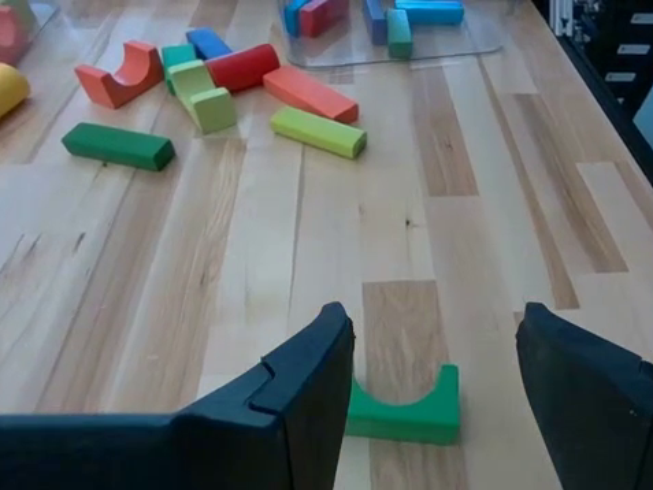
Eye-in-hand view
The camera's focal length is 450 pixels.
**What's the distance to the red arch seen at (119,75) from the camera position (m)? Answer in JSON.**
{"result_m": 0.377}

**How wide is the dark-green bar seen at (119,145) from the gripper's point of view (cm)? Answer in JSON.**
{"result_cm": 2.6}

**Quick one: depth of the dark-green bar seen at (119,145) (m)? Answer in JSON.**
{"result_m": 0.323}

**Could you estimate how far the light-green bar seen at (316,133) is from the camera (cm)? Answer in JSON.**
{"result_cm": 34.5}

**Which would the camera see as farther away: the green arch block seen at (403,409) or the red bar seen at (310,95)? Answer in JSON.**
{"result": "red bar"}

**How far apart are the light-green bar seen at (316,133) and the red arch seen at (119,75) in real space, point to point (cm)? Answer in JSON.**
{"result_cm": 18.8}

